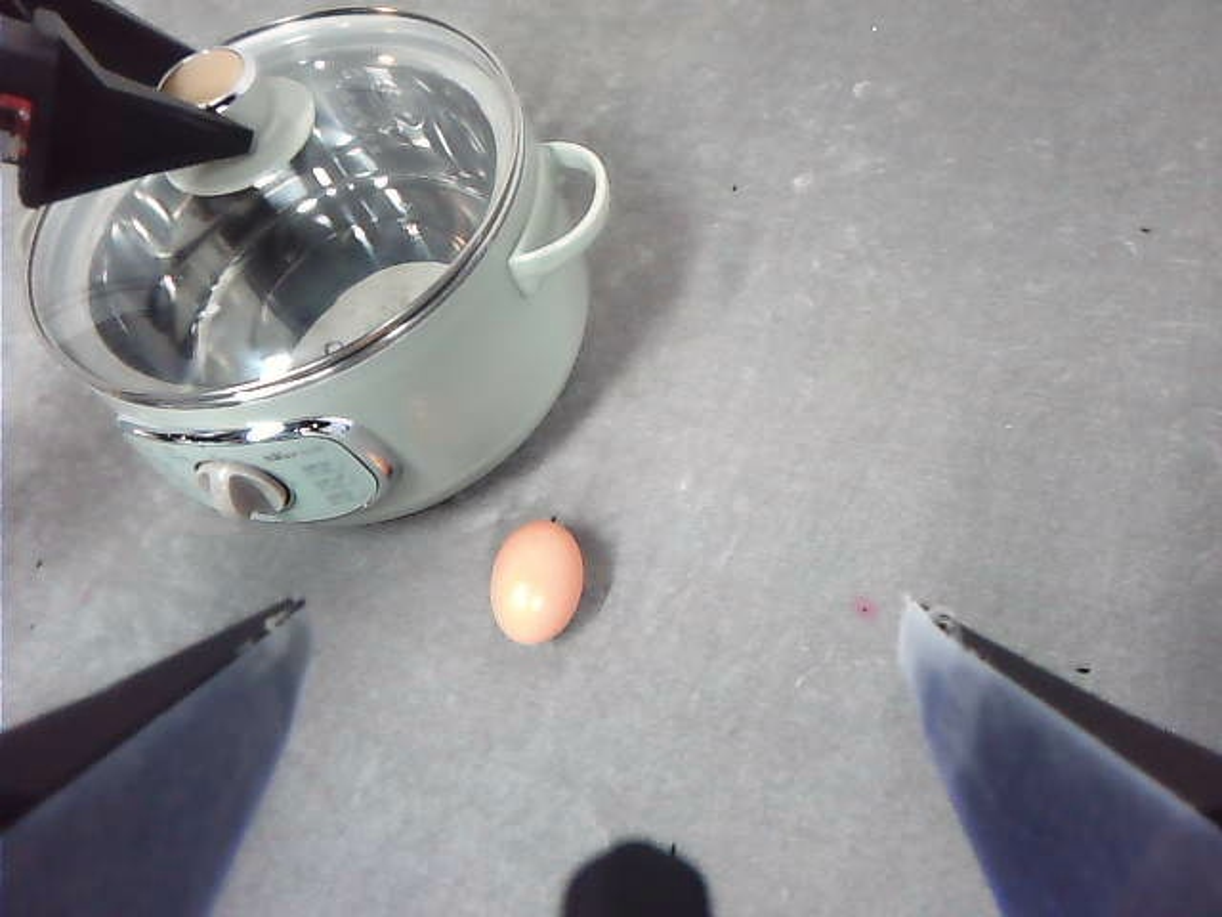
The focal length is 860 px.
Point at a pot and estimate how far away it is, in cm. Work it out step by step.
Position in the image: (480, 373)
Edges: (138, 450), (524, 111)
Size in pixels = √((524 − 138)² + (450 − 111)²) = 514 px
True size ≈ 22.5 cm
Depth = focal length × true size / size in pixels = 860 × 22.5 / 514 = 37.6 cm
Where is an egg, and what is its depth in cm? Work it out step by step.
Position in the image: (537, 583)
Edges: (537, 520), (537, 642)
Size in pixels = 642 − 520 = 122 px
True size ≈ 5.6 cm
Depth = focal length × true size / size in pixels = 860 × 5.6 / 122 = 39.5 cm
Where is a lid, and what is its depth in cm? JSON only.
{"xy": [365, 213], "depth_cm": 48.1}
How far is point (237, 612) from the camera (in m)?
0.45
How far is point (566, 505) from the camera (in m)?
0.44
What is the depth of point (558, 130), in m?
0.57
